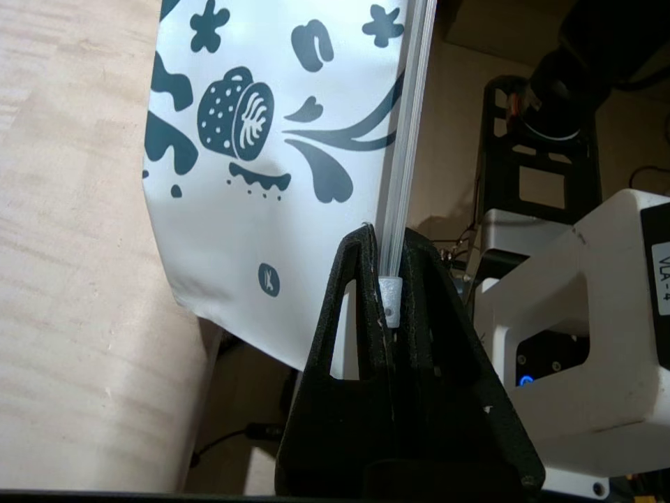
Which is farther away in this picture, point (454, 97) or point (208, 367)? Point (454, 97).
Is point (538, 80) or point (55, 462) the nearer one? Point (55, 462).
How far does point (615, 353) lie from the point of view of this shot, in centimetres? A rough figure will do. 25 cm.
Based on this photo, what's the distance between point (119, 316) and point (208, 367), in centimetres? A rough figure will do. 5 cm.
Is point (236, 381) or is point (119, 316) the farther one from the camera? Point (236, 381).
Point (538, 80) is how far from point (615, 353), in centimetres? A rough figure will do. 38 cm.
